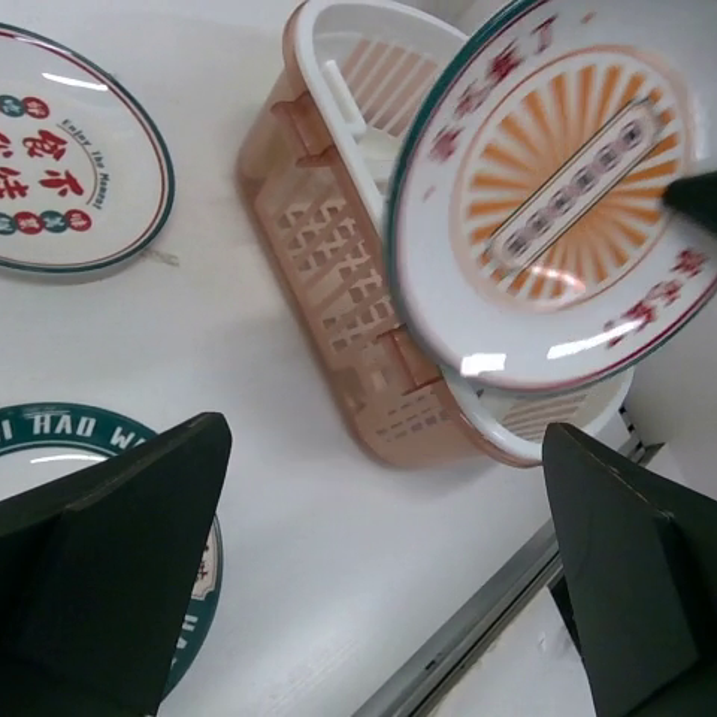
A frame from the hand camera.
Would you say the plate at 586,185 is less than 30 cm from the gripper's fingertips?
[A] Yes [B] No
[A] Yes
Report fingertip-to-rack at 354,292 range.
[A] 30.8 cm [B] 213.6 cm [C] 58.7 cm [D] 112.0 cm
[A] 30.8 cm
